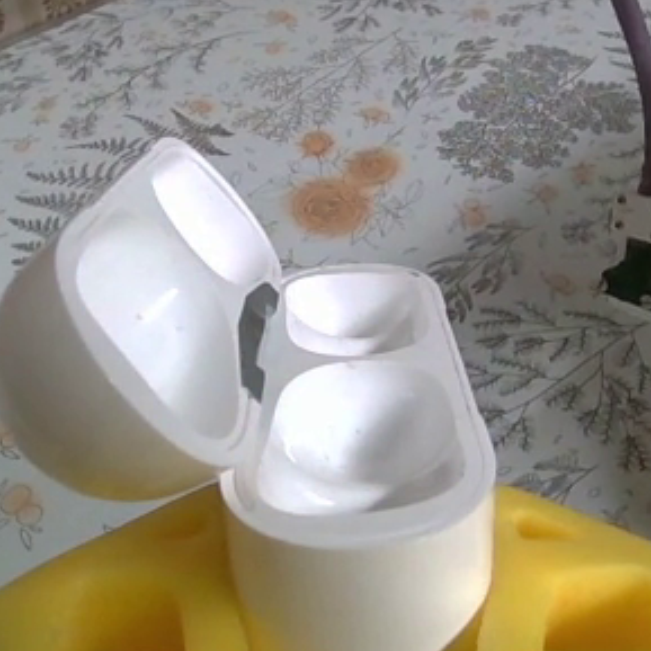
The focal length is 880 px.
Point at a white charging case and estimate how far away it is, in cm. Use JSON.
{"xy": [361, 573], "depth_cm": 5.9}
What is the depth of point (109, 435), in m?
0.058
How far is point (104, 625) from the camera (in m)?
0.070
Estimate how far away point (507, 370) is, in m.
0.400
